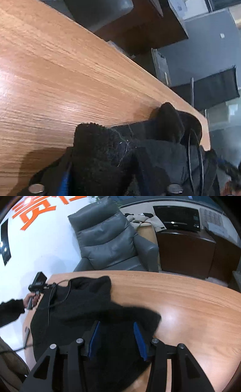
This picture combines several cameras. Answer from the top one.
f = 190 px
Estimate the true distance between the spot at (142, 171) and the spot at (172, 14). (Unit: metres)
Approx. 1.501 metres.
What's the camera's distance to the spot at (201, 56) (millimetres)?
Approx. 1876 millimetres.
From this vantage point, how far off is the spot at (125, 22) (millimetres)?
Approx. 1287 millimetres.
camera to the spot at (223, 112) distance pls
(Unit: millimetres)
Approx. 1796 millimetres.
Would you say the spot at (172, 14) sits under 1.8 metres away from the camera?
Yes.
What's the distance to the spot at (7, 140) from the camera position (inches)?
Approx. 3.9 inches.
